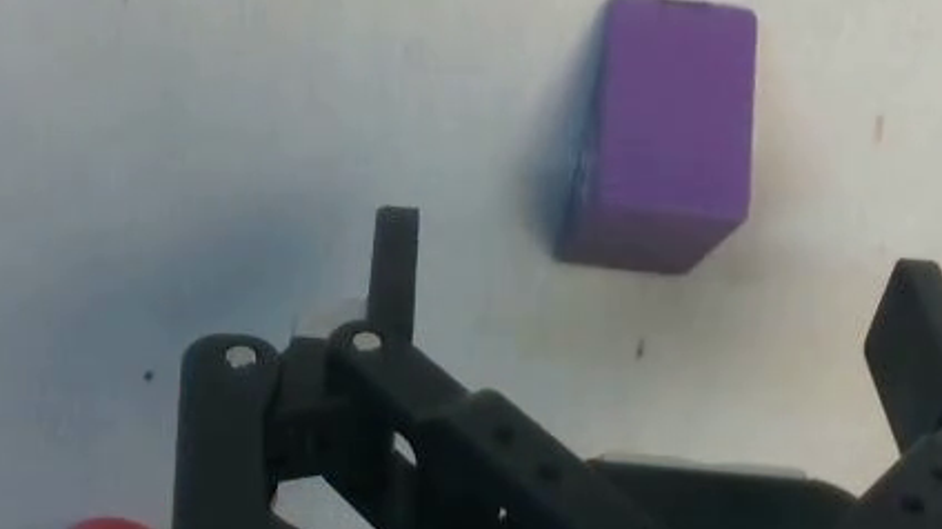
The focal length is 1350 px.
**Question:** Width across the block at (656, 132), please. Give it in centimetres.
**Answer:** around 3.0 cm

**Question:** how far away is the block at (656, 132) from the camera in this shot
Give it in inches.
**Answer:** around 9.8 in

